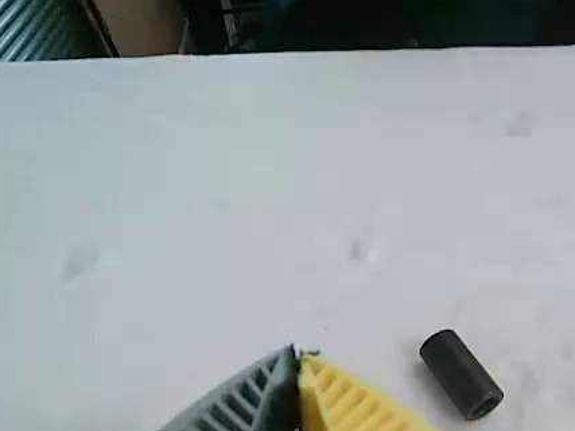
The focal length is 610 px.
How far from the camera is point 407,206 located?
1.064 ft

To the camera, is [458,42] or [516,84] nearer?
[516,84]

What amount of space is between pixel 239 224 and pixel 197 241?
24mm

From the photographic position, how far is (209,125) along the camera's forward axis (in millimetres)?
399

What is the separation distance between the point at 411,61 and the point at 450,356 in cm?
25.7

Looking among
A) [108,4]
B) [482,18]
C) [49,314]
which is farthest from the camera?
[108,4]

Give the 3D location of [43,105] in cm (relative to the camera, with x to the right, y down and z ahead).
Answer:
(-16.5, -7.5, 43.6)

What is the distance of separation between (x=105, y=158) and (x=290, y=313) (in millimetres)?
172

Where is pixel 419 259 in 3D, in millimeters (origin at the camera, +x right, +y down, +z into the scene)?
(65, 22, 296)

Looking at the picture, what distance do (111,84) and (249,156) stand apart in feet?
0.460

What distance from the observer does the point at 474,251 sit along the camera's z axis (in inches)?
11.65

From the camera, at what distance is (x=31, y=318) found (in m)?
0.297

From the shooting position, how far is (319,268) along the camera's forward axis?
29.9 centimetres

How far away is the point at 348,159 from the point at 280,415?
0.262 m

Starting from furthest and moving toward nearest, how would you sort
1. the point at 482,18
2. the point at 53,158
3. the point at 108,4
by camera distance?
the point at 108,4 → the point at 482,18 → the point at 53,158

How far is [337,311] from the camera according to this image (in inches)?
10.98

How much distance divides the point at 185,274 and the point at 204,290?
15 mm

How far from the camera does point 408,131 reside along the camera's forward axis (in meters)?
0.372

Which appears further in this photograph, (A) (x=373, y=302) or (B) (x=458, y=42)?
(B) (x=458, y=42)

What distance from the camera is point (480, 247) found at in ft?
0.977

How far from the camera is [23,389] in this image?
268 millimetres

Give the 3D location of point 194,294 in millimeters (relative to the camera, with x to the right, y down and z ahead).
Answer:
(-45, 38, 296)
